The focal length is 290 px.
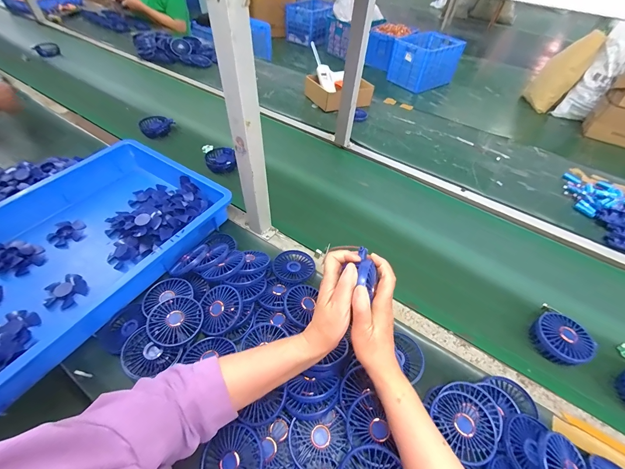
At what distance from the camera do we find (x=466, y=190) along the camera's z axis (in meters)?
0.79

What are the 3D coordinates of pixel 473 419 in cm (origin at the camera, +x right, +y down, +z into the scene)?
(22.9, 26.2, 41.0)

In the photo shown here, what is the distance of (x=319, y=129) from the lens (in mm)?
1000

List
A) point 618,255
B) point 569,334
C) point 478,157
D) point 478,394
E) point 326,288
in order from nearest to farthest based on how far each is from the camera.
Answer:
point 326,288
point 478,394
point 569,334
point 618,255
point 478,157

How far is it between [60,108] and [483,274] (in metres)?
1.31

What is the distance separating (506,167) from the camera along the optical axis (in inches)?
34.29

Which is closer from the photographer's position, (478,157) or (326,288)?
(326,288)

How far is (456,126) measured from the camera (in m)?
1.06

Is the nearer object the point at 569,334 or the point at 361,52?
the point at 569,334

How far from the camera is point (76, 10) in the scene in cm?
160.6

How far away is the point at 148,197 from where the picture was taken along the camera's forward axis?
0.69m

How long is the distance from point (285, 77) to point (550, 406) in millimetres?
1353

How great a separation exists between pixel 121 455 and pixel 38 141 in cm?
92.2

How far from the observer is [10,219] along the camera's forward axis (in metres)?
0.59

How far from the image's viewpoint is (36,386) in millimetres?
448

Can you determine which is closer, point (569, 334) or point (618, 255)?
point (569, 334)

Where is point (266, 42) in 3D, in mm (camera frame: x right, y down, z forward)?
(-326, -1362, 2047)

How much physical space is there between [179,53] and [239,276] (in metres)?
1.22

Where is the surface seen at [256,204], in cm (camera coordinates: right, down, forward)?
(-11.6, -6.2, 59.9)

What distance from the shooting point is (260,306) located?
52.7cm

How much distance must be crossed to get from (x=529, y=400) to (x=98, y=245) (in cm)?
85.5

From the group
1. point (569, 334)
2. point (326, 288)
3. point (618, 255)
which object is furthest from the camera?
point (618, 255)

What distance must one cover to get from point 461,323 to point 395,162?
488 mm
